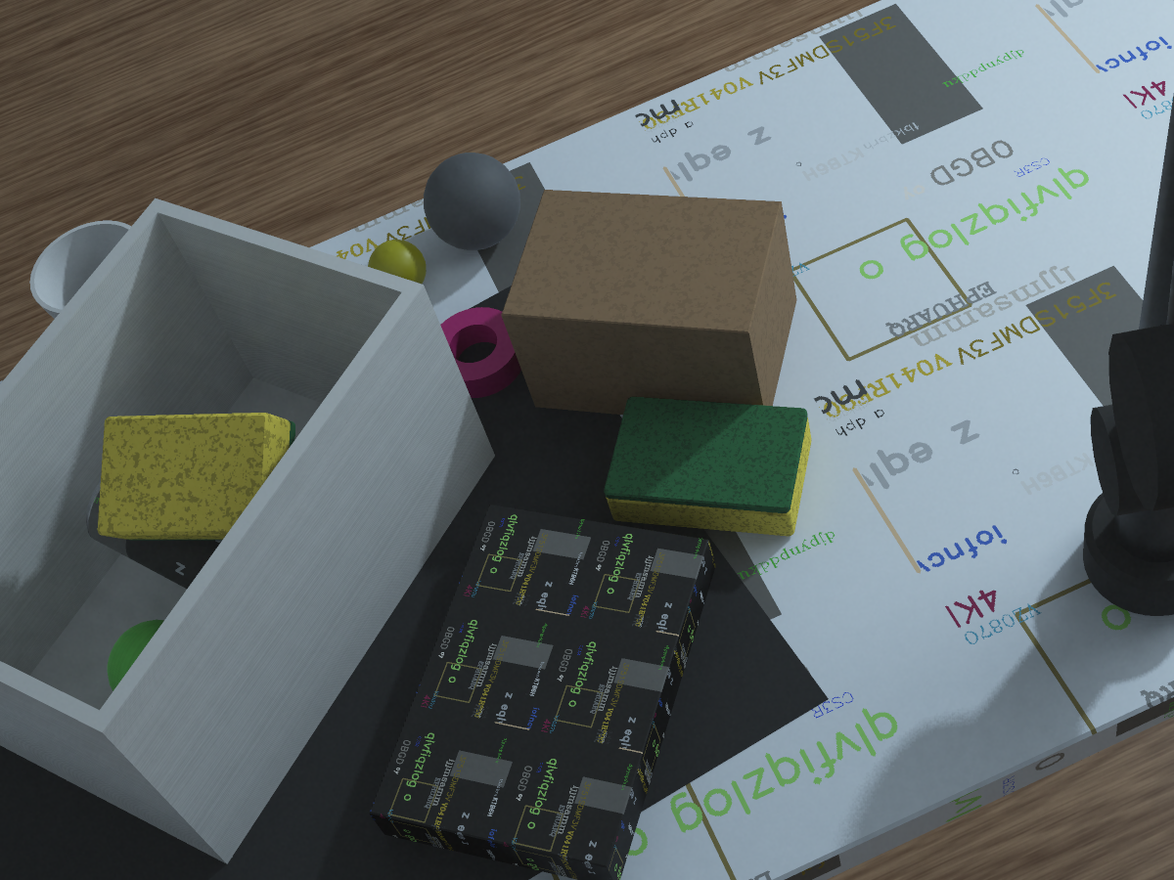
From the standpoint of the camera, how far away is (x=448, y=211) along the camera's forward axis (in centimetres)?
117.7

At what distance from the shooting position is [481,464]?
110.6cm

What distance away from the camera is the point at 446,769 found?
3.153ft

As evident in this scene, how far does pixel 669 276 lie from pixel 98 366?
0.35 metres

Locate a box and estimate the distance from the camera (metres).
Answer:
[651, 300], 1.040 metres

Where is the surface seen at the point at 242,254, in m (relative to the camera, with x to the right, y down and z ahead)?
(-0.206, -0.111, 1.047)

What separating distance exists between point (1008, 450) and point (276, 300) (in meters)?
0.45

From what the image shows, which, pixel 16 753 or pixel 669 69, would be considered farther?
pixel 669 69

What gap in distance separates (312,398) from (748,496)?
319 millimetres

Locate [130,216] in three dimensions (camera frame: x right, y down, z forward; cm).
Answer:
(-60.2, -29.5, 231.4)

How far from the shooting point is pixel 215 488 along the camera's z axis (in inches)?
38.19

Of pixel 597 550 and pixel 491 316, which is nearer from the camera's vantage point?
pixel 597 550

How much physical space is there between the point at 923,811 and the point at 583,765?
182 millimetres

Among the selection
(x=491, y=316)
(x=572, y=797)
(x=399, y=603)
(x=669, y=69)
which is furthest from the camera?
(x=669, y=69)

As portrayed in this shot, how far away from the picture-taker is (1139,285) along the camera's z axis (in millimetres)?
1097

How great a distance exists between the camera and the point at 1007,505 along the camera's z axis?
1.02 m

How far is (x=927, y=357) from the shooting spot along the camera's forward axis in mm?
1096

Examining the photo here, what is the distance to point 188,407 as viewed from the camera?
1141mm
